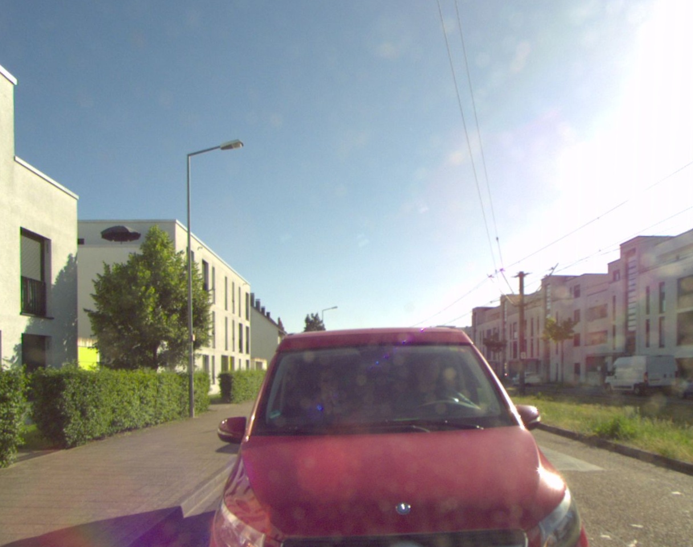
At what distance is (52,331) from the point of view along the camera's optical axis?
15398mm

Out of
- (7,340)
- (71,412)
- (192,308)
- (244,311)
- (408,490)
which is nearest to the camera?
(408,490)

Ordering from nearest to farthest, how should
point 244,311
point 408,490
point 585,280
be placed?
point 408,490 → point 244,311 → point 585,280

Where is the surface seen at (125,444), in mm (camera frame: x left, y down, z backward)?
(4753, 3677, -10748)

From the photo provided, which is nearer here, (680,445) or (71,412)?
(680,445)

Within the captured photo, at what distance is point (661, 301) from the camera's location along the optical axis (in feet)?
138

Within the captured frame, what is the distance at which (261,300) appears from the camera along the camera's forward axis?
237ft

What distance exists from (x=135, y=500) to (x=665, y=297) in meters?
45.8

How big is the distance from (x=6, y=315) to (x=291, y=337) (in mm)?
59682

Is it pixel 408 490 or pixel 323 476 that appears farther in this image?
pixel 323 476

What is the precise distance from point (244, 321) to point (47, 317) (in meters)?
27.1

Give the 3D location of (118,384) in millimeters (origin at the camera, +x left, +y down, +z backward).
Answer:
(5045, 2499, -11341)

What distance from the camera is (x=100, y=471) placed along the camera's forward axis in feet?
25.8

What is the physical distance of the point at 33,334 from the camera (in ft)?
47.5

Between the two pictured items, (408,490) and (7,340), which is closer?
(408,490)

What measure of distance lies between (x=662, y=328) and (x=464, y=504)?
46.9 meters

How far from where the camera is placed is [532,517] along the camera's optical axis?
213 centimetres

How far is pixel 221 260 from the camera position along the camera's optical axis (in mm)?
35929

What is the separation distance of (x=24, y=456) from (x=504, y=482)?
9.81 meters

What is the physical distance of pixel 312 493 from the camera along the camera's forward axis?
2349 mm

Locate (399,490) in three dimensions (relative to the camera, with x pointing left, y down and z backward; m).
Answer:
(-0.25, 1.03, -2.31)

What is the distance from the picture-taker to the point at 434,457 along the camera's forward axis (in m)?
2.60

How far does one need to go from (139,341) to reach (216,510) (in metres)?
15.4
